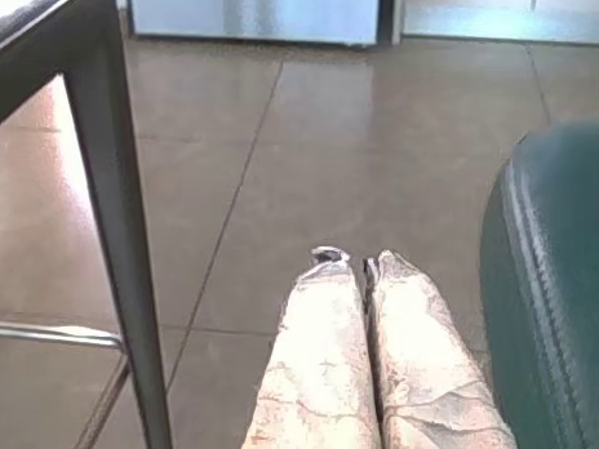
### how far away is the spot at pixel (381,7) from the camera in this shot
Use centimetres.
225.1 cm or so.

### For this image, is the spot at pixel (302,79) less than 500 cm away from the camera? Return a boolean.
True

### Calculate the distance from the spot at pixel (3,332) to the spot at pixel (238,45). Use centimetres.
Close to 124.5 cm.

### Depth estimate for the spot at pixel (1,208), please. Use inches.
About 62.3 in.

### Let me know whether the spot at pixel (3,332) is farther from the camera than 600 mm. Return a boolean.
True

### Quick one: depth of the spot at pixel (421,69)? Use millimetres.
It's 2204 mm away.

